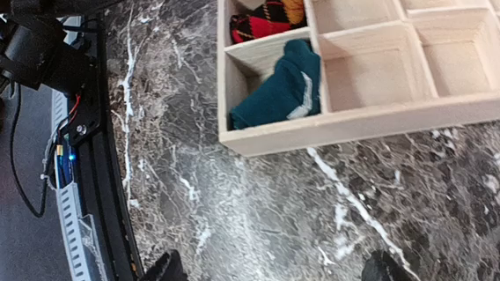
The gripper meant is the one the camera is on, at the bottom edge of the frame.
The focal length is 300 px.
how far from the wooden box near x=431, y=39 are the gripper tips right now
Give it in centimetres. 24.4 centimetres
